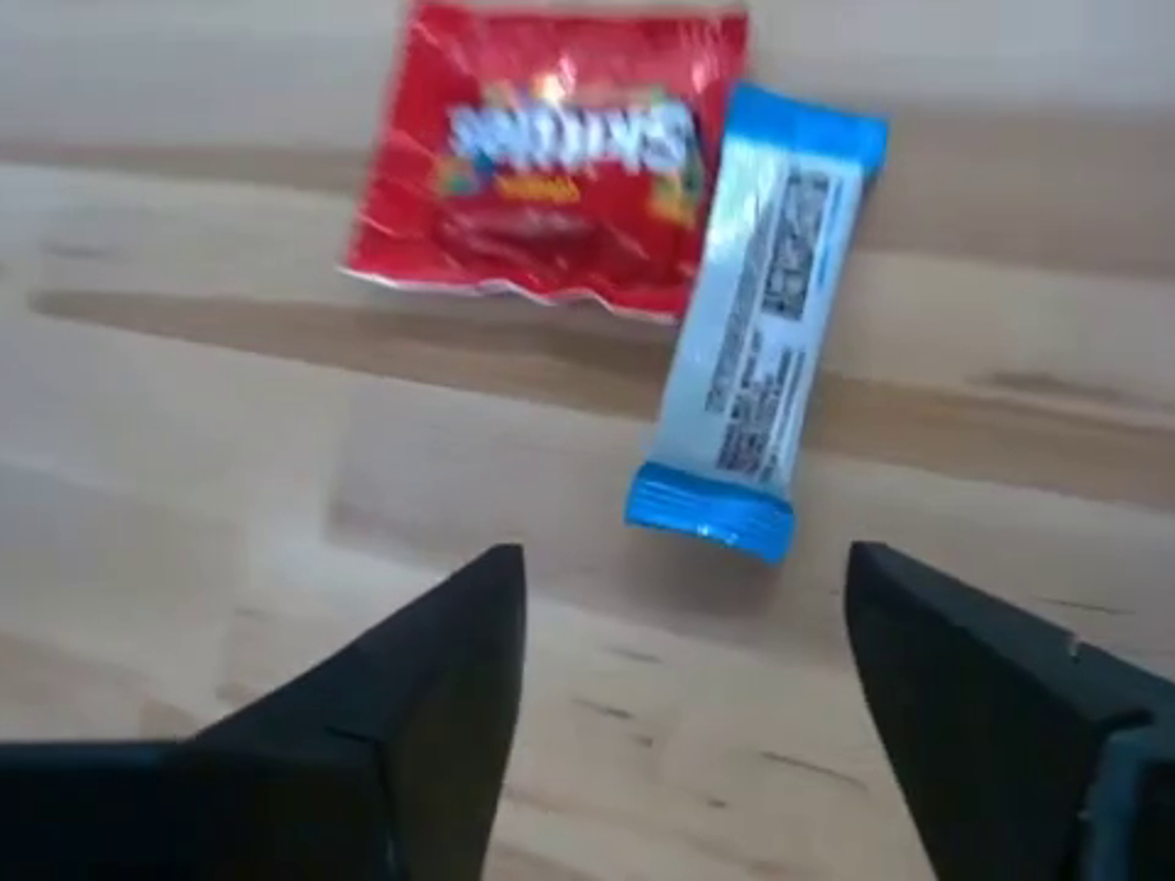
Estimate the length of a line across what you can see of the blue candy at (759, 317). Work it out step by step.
Real span ≈ 9.2 cm
Opposite edges: (704, 537), (814, 105)
Span in pixels = √((814 - 704)² + (537 - 105)²) = 446 px
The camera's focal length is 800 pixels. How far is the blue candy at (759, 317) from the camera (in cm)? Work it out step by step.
Distance from the camera = focal length · real span / span in pixels = 800 · 9.2 / 446 = 16.5 cm
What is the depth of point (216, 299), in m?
0.213
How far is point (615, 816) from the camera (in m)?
0.173
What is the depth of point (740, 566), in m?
0.170
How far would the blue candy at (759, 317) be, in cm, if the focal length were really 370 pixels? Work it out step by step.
Distance from the camera = focal length · real span / span in pixels = 370 · 9.2 / 446 = 7.6 cm
